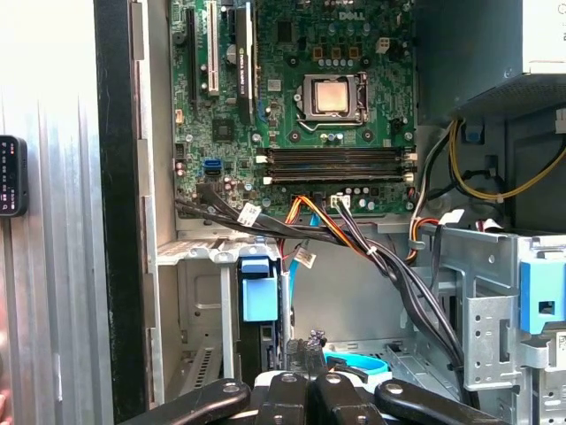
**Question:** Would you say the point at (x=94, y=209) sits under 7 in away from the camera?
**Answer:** no

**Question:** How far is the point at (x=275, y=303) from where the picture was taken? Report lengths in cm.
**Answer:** 21.9 cm or so.

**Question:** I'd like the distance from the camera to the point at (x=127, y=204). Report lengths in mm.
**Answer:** 191 mm from the camera.

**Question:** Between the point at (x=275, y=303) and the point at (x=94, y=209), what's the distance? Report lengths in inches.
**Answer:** Roughly 9.6 in.

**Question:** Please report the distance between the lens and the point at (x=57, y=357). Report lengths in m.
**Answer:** The camera is 0.364 m from the point at (x=57, y=357).

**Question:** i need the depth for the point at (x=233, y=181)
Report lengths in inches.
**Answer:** The depth is 13.5 in.

